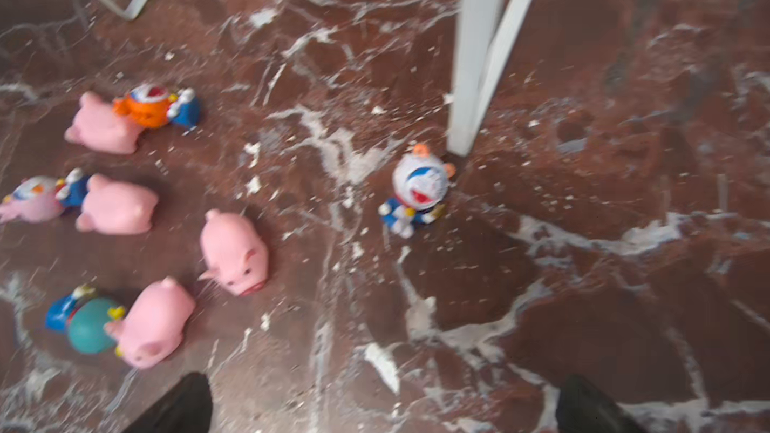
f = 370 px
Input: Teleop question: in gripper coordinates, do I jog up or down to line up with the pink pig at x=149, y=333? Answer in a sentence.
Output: For pointing at the pink pig at x=149, y=333, the required vertical shift in the end effector's frame is down.
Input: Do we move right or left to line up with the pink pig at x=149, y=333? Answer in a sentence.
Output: I'm going with left.
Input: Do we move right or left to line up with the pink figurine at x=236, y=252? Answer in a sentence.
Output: I'm going with left.
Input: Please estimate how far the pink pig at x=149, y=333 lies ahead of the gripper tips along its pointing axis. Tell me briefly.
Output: 8.9 cm or so.
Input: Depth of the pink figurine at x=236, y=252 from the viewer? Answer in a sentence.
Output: The pink figurine at x=236, y=252 sits about 20.9 cm away.
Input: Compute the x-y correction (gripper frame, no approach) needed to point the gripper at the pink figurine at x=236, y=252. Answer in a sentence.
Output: It's 7.9 cm left and 4.0 cm down in the gripper's frame.
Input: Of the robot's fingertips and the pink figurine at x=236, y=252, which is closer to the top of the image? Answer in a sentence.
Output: The pink figurine at x=236, y=252 is nearer the top of the image than the robot's fingertips.
